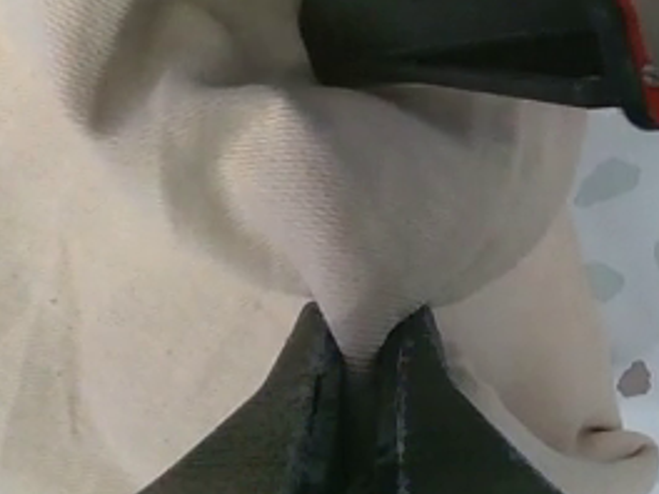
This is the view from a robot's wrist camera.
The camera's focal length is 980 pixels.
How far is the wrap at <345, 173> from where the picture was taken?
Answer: approx. 133 millimeters
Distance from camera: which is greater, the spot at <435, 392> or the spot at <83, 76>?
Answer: the spot at <83, 76>
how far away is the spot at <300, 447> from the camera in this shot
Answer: approx. 93 millimeters
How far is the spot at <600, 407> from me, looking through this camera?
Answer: approx. 230 millimeters
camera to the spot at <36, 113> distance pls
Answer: approx. 210 millimeters
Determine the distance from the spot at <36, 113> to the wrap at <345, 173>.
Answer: approx. 101 millimeters
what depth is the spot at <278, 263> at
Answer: approx. 142 millimeters
